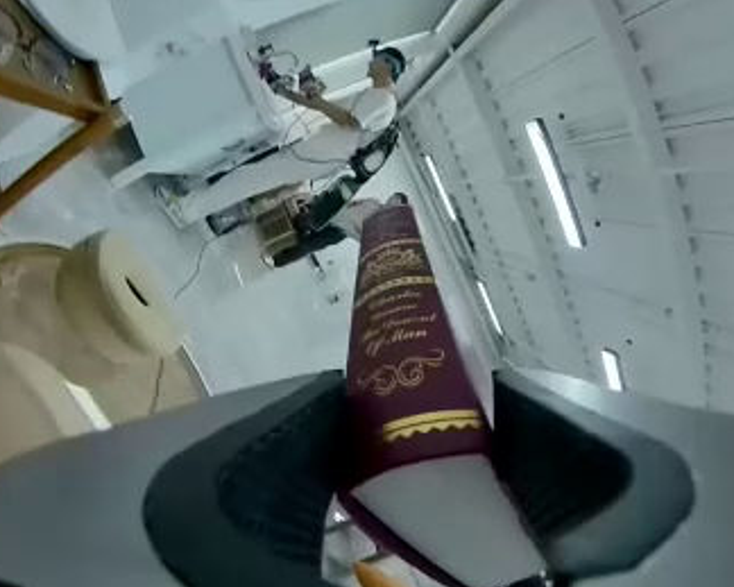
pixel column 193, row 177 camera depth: 7.7 feet
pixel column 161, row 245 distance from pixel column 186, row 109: 2.3 feet
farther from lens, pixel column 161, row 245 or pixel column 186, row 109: pixel column 161, row 245
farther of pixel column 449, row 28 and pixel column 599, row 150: pixel column 449, row 28
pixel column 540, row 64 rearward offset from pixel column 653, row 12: 3.9 feet
